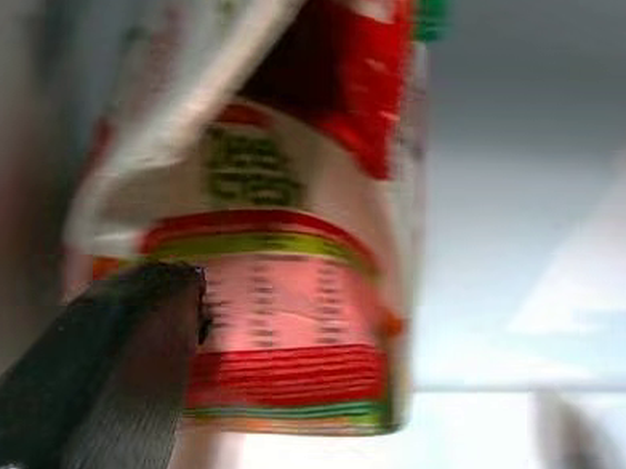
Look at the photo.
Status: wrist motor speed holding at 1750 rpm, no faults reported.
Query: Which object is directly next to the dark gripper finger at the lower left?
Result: The printed package
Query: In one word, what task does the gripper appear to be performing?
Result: Grasping
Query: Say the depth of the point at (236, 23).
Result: Depth: 9.5 cm.
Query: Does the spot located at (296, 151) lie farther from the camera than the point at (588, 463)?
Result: no
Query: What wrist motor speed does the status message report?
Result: 1750 rpm
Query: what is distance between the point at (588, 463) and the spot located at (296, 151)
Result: approx 9.5 cm
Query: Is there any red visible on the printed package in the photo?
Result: Yes, the printed package has red areas.
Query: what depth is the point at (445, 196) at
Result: 19.5 cm from the camera.
